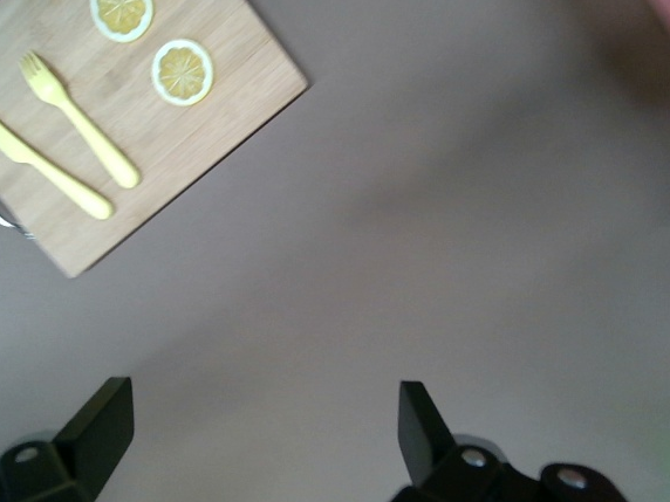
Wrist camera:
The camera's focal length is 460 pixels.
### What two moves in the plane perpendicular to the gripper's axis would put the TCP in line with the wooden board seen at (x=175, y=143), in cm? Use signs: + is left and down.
+10.8, -10.6

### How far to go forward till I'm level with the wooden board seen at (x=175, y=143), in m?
0.295

